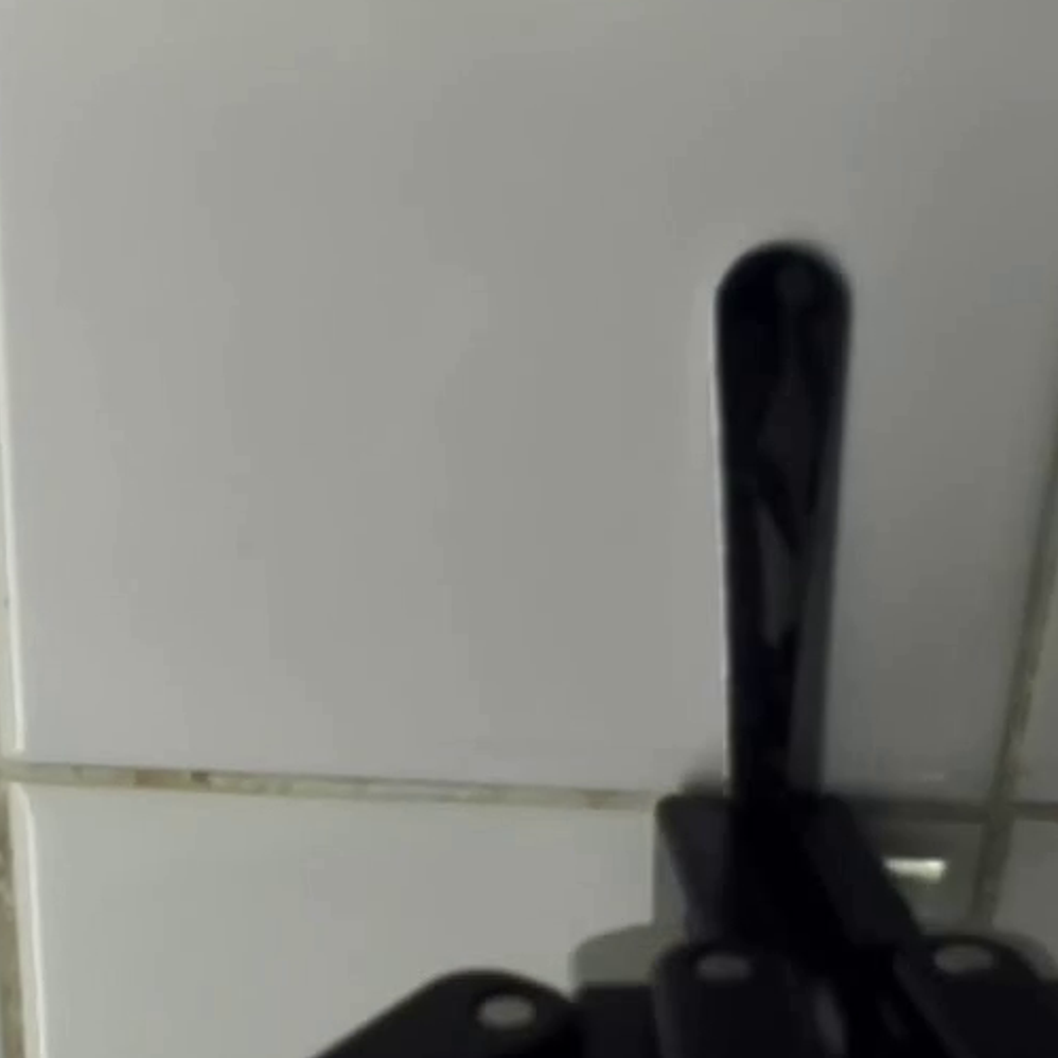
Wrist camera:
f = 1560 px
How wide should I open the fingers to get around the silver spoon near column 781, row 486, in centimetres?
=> Around 1.1 cm across.
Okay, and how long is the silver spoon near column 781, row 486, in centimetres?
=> It's 5.6 cm long.
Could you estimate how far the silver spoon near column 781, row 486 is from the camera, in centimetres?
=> About 15.4 cm from the camera.
